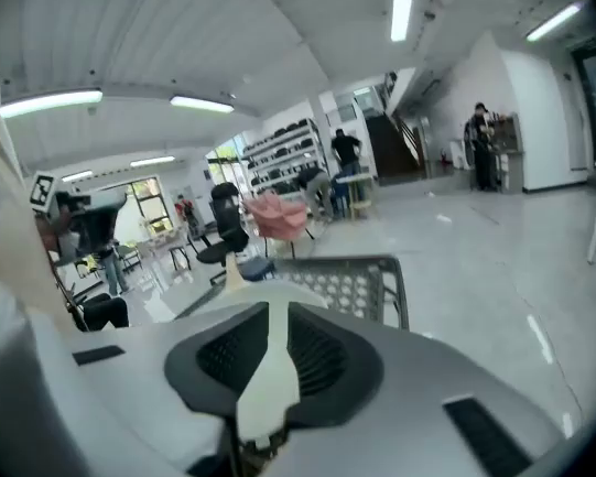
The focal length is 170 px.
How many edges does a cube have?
A cube has 12 edges.
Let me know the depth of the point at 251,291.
approximately 1.3 ft
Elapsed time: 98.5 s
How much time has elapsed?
98.5 seconds
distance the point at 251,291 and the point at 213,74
approximately 10.1 ft
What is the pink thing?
It is a chair.
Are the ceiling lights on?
Yes, the ceiling lights are on.
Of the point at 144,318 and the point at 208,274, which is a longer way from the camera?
the point at 208,274
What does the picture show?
A wide-angle view of a bright indoor workspace with several people, chairs, tables and shelves, with part of a gripper in the foreground.
